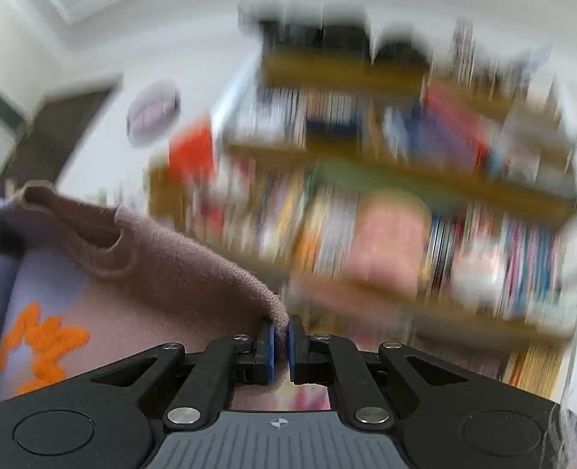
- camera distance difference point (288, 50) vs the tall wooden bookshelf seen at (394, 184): 265 mm
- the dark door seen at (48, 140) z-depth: 1663 mm
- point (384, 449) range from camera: 45 mm
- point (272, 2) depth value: 1192 mm
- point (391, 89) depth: 766 mm
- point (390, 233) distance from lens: 540 mm
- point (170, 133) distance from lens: 1257 mm
